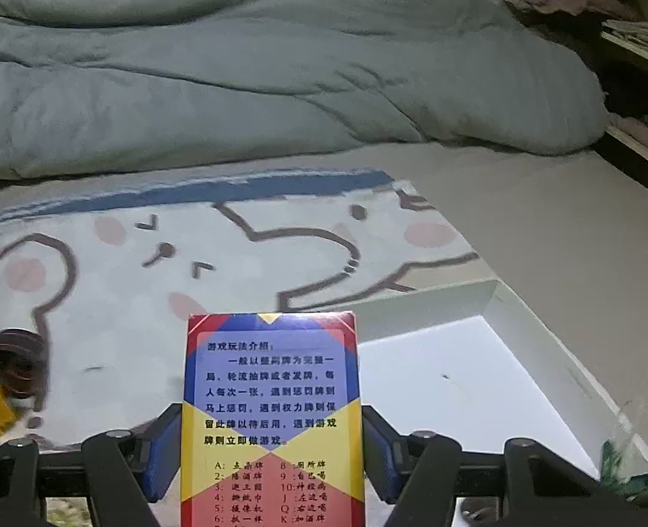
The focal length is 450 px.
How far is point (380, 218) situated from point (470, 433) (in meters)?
0.31

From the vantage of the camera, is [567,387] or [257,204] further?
[257,204]

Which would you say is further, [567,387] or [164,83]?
[164,83]

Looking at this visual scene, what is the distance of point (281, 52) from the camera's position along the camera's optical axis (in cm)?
71.8

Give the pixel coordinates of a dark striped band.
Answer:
[0,361]

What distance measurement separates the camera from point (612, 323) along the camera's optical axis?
20.53 inches

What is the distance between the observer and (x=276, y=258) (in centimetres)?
47.9

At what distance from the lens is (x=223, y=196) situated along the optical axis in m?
0.53

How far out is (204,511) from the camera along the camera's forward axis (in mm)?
116

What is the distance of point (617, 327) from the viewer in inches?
20.30

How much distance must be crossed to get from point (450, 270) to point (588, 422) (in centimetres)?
23.5

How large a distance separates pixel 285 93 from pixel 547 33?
1057 mm

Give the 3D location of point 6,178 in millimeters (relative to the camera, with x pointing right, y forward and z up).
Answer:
(-459, 533, 139)

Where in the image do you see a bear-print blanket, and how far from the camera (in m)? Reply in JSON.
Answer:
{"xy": [129, 261], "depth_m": 0.418}

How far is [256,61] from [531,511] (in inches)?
29.31

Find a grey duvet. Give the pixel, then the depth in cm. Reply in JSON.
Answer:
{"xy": [183, 75], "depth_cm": 63.6}

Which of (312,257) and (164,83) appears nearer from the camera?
(312,257)

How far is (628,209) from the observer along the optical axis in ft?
2.87

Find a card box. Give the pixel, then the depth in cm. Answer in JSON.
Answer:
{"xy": [270, 412], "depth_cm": 13.2}

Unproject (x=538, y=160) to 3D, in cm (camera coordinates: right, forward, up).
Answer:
(51.3, 96.5, 25.3)

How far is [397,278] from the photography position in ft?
1.63
